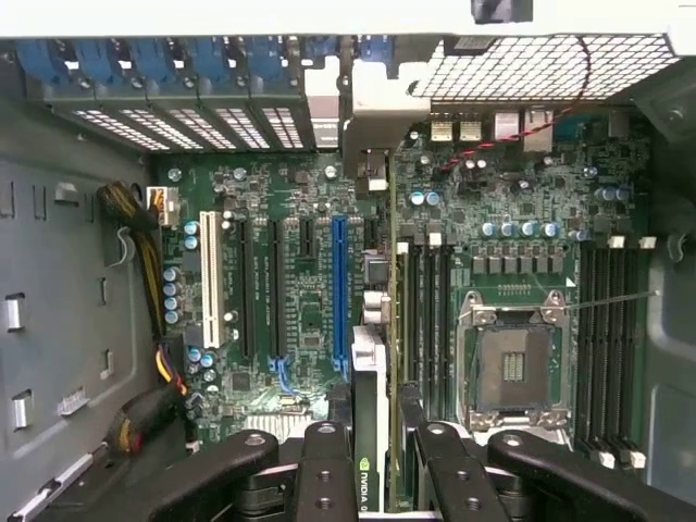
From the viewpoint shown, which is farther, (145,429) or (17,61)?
(145,429)

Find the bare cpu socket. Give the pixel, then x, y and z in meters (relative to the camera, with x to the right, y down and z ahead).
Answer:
[511,364], at (0.110, 0.066, 0.286)

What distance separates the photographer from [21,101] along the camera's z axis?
0.545ft

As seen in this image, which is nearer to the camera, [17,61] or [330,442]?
[330,442]

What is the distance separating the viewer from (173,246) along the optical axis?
0.910ft

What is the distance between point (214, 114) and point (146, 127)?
4.4cm

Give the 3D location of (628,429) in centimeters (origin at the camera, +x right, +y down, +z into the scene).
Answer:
(19.2, 11.1, 28.9)

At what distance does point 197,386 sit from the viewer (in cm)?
28.4

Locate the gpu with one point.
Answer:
(369, 479)

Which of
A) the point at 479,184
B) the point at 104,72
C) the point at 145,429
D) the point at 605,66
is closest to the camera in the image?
the point at 104,72

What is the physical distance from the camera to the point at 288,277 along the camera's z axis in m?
0.280

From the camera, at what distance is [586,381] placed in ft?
0.941

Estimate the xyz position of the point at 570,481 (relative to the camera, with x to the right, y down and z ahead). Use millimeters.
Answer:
(45, 43, 85)

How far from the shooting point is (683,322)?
0.855 feet

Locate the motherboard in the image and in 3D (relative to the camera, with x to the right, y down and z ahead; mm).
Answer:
[306,299], at (-27, 22, 281)

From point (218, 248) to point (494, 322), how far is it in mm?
186

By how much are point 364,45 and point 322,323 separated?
0.175 metres

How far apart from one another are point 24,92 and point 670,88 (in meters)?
0.286

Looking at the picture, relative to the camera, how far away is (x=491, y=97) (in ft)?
0.754

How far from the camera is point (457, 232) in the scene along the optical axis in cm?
28.1
